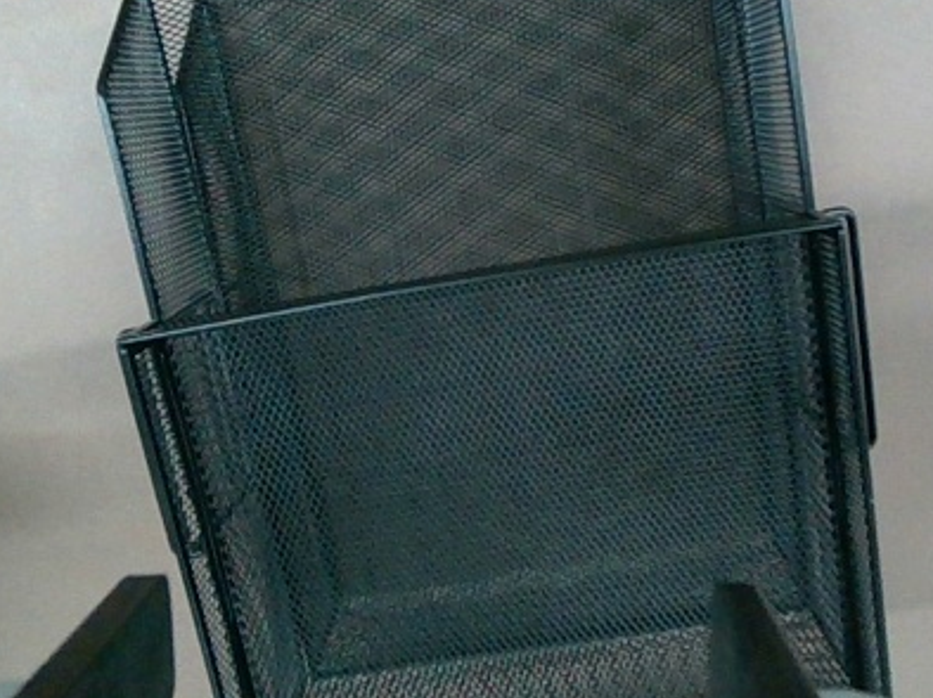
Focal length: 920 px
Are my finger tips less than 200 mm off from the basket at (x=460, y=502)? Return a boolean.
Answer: false
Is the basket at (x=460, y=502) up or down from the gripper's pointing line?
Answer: down
